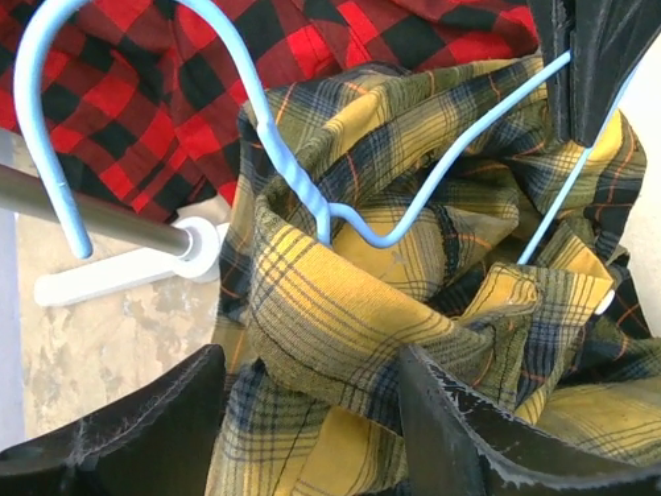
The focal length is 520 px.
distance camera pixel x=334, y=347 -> The depth is 137 millimeters.
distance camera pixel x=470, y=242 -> The depth is 261 millimeters.
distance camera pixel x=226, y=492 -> The depth is 142 millimeters.
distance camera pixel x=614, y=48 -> The depth is 197 millimeters.
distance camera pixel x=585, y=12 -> The depth is 188 millimeters.
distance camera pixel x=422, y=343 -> The depth is 142 millimeters.
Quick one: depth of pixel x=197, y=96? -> The depth is 469 millimeters.
